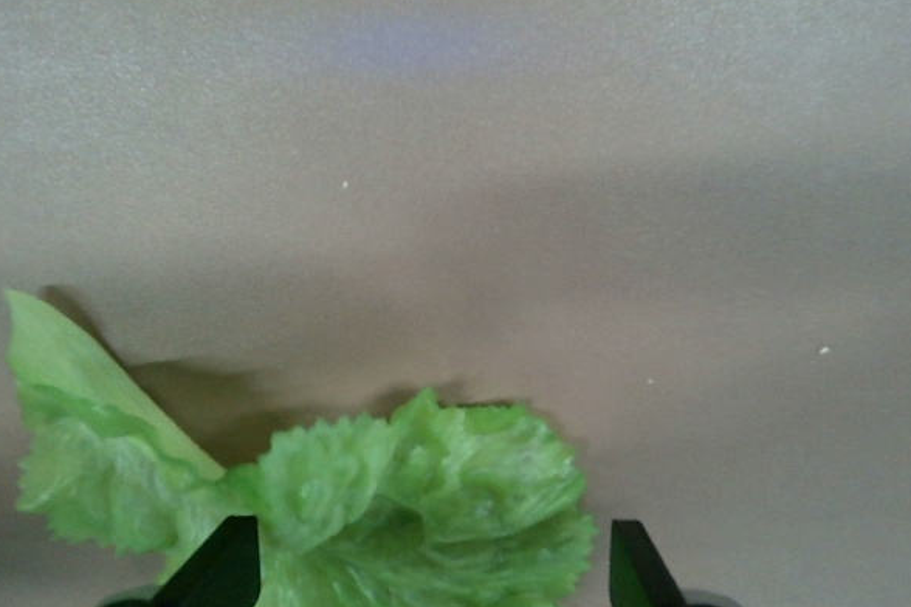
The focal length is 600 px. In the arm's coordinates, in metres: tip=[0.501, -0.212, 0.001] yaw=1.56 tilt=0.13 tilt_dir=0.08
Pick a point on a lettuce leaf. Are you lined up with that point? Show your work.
Lettuce leaf: pixel (391, 536)
Spot straight below the gripper: (439, 533)
Error right in the picture ≈ -0.013 m
Error up in the picture ≈ 0.004 m
Picture right, in the arm's axes = (cos(yaw), sin(yaw)) = (cos(1.56), sin(1.56)) = (0.011, 1.000)
Picture up, in the arm's axes = (-sin(yaw), cos(yaw)) = (-1.000, 0.011)
Move = error right × picture right + error up × picture up = -0.013 × (0.011, 1.000) + 0.004 × (-1.000, 0.011) = (-0.004, -0.013) m
New position = tip + move = (0.501, -0.212) + (-0.004, -0.013) = (0.497, -0.225) m
Distance to move = √((-0.004)² + (-0.013)²) = 0.014 m
Lined up (within 0.02 m)? 0.014 < 0.02, so yes
